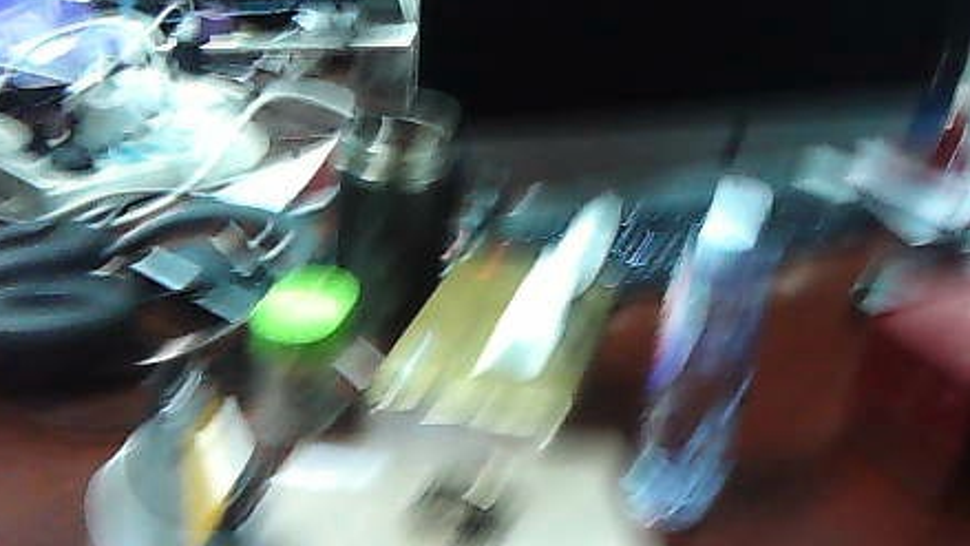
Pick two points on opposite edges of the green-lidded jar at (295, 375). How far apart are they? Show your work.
Physical size ~ 10.6 cm
Opposite edges: (288, 442), (309, 266)
Apparent size = sqrt((309 - 288)**2 + (442 - 266)**2) = 177 px
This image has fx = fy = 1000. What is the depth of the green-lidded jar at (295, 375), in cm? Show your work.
Depth = focal length * physical size / apparent size = 1000 * 10.6 / 177 = 59.9 cm
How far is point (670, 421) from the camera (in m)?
0.57
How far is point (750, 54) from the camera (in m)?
0.90
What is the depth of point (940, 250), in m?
1.07
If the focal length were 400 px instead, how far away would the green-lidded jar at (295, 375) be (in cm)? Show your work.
Depth = focal length * physical size / apparent size = 400 * 10.6 / 177 = 24.0 cm
